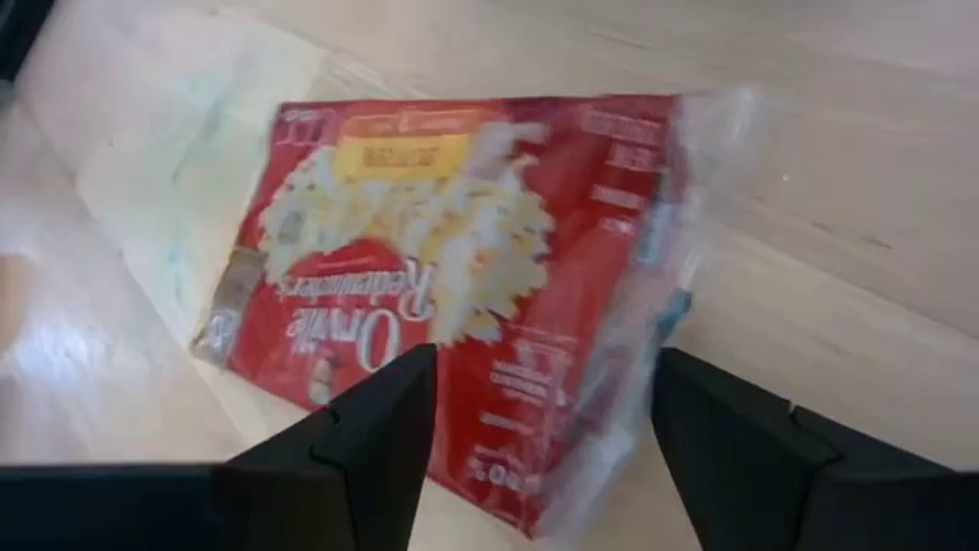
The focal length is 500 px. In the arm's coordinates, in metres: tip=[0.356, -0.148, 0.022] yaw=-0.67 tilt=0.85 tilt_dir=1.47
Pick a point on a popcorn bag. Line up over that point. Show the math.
Popcorn bag: pixel (459, 291)
Going straight down, the gripper lands at: (539, 362)
Error right in the picture: about -0.020 m
Error up in the picture: about 0.019 m
Picture right, in the arm's axes = (cos(yaw), sin(yaw)) = (cos(-0.67), sin(-0.67)) = (0.784, -0.621)
Picture up, in the arm's axes = (-sin(yaw), cos(yaw)) = (0.621, 0.784)
Move = error right * picture right + error up * picture up = -0.020 * (0.784, -0.621) + 0.019 * (0.621, 0.784) = (-0.004, 0.027) m
Target = tip + move = (0.356, -0.148) + (-0.004, 0.027) = (0.352, -0.121) m
Distance to move = sqrt((-0.004)^2 + 0.027^2) = 0.027 m
Lined up to begin with (within 0.02 m)? 0.027 >= 0.02, so no
